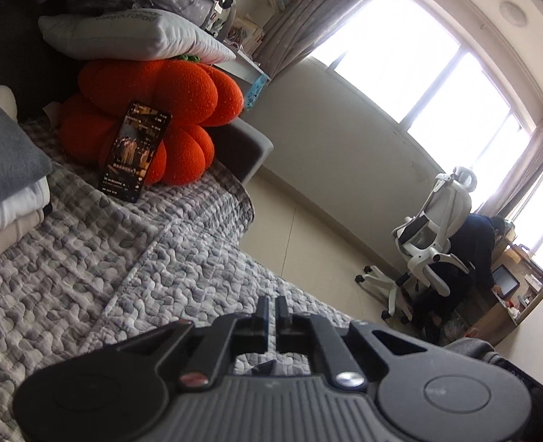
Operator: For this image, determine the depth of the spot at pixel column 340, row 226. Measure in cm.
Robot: 230.3 cm
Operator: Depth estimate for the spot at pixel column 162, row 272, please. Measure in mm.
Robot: 310 mm
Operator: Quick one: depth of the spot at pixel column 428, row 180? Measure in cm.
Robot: 205.2 cm
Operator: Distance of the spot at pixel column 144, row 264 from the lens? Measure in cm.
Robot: 29.9 cm
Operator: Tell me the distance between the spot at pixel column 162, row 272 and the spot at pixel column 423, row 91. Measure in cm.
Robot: 237.0 cm
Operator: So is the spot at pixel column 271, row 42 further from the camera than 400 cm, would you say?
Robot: nope
